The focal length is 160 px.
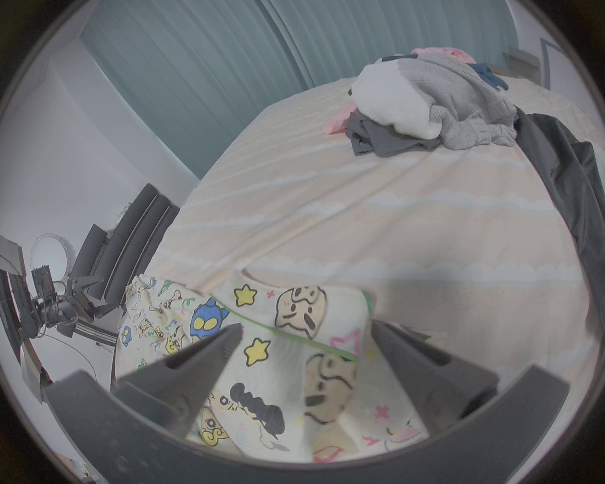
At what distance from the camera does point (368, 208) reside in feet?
0.512

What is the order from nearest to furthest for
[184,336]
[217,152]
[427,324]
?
[427,324] → [184,336] → [217,152]

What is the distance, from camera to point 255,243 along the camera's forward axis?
194 mm

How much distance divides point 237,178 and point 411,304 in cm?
38.6

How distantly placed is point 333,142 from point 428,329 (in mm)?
291

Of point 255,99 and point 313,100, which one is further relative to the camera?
point 255,99

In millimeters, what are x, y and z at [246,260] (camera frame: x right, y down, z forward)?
(-66, 21, 185)

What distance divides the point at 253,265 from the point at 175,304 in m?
0.121

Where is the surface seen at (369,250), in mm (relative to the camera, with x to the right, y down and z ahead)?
(57, 7, 133)

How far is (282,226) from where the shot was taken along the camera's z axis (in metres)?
0.191

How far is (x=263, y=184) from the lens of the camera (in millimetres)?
273

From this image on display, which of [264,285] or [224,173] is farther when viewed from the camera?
[224,173]

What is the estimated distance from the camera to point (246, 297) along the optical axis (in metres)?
0.145

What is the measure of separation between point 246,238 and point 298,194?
90 mm

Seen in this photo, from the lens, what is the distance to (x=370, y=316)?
0.104 m

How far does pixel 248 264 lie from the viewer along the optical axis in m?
0.181

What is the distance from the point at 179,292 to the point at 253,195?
0.627ft

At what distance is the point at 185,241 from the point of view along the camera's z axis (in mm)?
304

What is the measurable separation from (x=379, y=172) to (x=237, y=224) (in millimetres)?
207

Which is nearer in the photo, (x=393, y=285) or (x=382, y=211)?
(x=393, y=285)

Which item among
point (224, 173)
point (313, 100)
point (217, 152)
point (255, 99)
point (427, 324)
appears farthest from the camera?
point (217, 152)

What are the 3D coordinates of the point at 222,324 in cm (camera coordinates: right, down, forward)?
(-7.2, 7.4, 12.9)

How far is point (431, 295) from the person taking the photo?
95 millimetres
